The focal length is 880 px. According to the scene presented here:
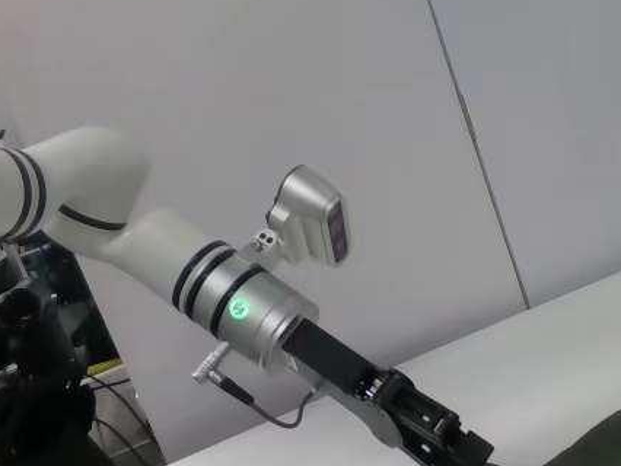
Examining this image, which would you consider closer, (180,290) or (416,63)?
(180,290)

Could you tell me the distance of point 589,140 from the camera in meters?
0.88

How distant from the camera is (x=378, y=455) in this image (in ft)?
2.29

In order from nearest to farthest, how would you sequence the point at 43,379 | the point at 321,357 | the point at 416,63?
the point at 321,357 < the point at 416,63 < the point at 43,379

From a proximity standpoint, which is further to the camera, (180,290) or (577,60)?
(577,60)

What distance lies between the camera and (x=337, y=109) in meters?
0.84

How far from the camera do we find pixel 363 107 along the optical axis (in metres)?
0.84

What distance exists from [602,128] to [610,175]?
1.93 inches

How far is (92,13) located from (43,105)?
9.3cm

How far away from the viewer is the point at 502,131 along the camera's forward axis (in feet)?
2.85

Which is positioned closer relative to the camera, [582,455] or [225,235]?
[582,455]

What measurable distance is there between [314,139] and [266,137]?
0.05m

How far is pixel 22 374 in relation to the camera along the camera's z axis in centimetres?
163.2

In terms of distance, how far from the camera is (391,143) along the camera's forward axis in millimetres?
856

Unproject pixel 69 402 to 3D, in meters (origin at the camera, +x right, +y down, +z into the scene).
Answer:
(-0.483, 0.342, 1.829)

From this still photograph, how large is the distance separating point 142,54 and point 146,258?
0.28 metres

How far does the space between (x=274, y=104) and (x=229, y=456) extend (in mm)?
328

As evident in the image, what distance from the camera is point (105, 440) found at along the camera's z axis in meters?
2.05

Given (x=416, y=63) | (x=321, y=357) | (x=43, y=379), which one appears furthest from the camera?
(x=43, y=379)

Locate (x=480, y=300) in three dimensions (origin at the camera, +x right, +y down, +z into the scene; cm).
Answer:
(17.5, 7.0, 90.0)

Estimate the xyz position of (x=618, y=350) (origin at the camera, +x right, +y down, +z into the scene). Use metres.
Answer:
(0.253, 0.097, 0.712)

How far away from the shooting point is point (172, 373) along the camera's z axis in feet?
2.86

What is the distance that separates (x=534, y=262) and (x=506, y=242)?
0.04 meters
